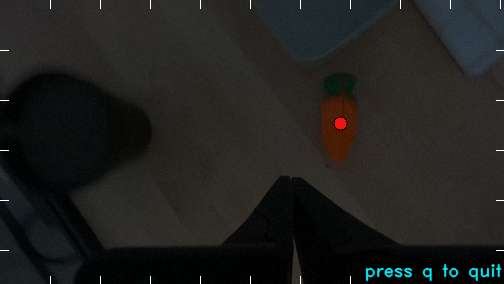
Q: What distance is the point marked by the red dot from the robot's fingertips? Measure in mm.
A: 181 mm.
